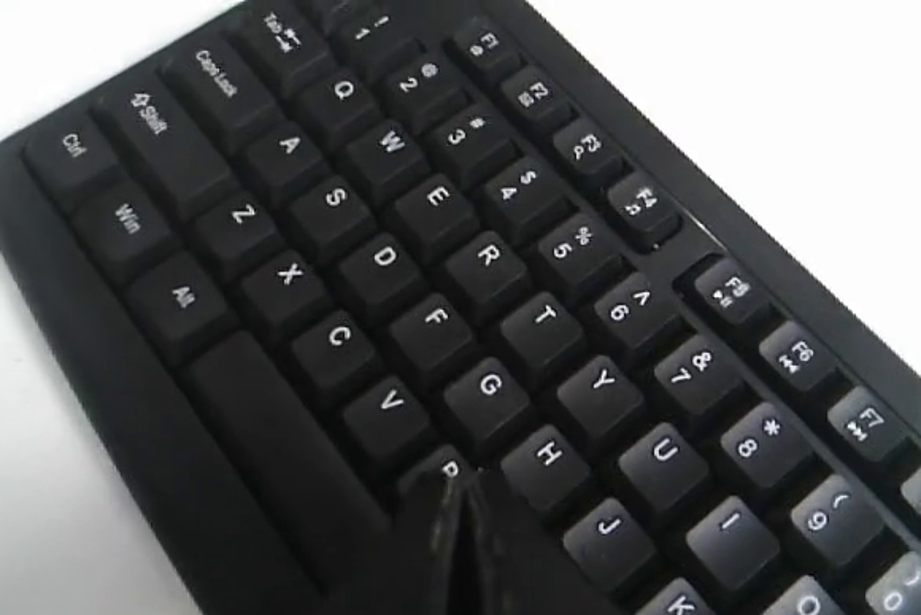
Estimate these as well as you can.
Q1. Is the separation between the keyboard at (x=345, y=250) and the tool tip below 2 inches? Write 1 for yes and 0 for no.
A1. 0

